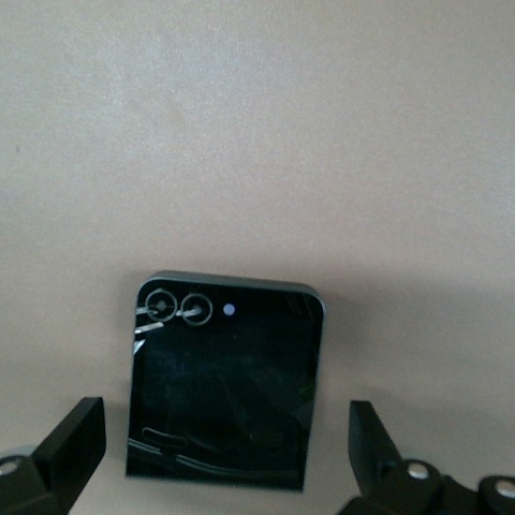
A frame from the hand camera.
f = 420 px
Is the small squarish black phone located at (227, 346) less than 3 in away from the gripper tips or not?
Yes
